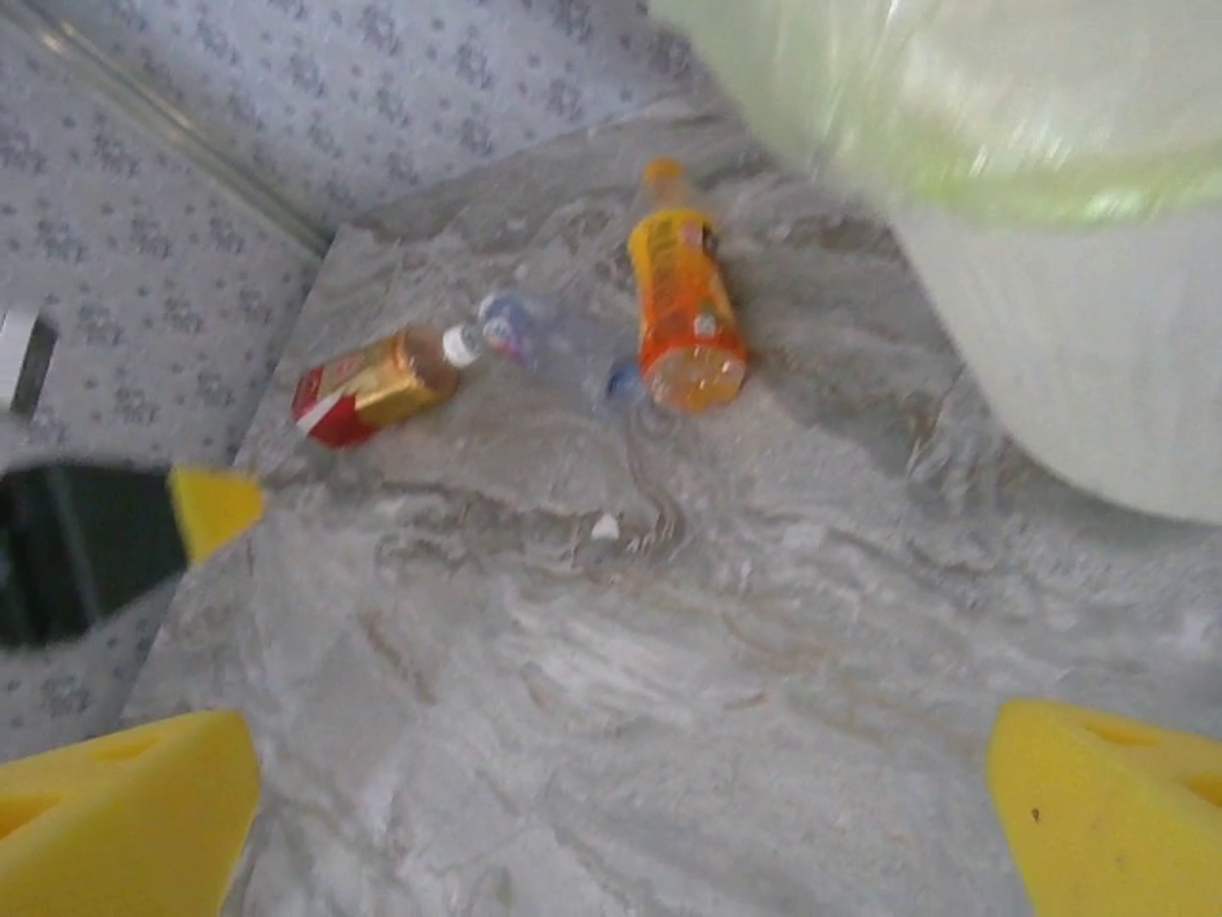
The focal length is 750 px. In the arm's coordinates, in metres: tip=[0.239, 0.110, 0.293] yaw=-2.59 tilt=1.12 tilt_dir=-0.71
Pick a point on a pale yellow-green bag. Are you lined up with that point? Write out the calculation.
Pale yellow-green bag: pixel (999, 109)
Spot straight below the gripper: (1006, 880)
Offset right in the image ≈ 0.072 m
Offset up in the image ≈ 0.111 m
Image right, in the arm's axes = (cos(yaw), sin(yaw)) = (cos(-2.59), sin(-2.59)) = (-0.852, -0.524)
Image up, in the arm's axes = (-sin(yaw), cos(yaw)) = (0.524, -0.852)
Move = offset right × image right + offset up × image up = 0.072 × (-0.852, -0.524) + 0.111 × (0.524, -0.852) = (-0.003, -0.132) m
New position = tip + move = (0.239, 0.110) + (-0.003, -0.132) = (0.236, -0.022) m
Length of the move = √((-0.003)² + (-0.132)²) = 0.132 m
Lined up (within 0.02 m)? 0.132 ≥ 0.02, so no
